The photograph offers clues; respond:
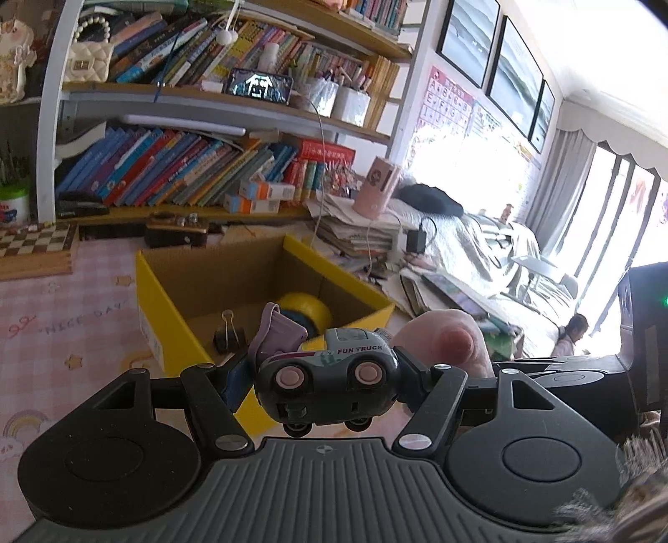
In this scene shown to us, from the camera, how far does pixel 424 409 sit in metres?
0.072

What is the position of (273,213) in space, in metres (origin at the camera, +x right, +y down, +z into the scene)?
(-0.132, -0.174, 0.823)

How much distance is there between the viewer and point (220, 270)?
0.418 meters

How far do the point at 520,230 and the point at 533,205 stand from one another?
89.7cm

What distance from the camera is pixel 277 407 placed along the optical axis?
105 mm

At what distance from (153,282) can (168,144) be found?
1.623 ft

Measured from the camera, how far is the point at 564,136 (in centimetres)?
246.2

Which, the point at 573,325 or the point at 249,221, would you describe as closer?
the point at 249,221

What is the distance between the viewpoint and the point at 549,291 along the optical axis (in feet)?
7.006

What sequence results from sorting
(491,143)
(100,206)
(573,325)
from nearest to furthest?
(100,206), (573,325), (491,143)

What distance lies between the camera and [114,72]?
17.03 inches

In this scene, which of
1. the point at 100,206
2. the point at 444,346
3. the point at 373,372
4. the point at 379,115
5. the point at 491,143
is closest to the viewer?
the point at 373,372

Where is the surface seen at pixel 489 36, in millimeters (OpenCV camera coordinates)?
(998, -1445, 1243)

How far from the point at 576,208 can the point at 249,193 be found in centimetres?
373.6

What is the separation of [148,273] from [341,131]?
81.3 cm

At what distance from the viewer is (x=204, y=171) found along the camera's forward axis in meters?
0.706

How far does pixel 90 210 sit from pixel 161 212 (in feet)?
0.583

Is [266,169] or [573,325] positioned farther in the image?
[573,325]

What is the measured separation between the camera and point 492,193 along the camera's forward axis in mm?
2088

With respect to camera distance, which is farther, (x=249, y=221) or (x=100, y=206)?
(x=249, y=221)

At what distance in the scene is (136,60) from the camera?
446 millimetres

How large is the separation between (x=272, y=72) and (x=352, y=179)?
1.399 feet

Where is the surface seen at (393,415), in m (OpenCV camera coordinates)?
(0.089, 0.171, 0.356)
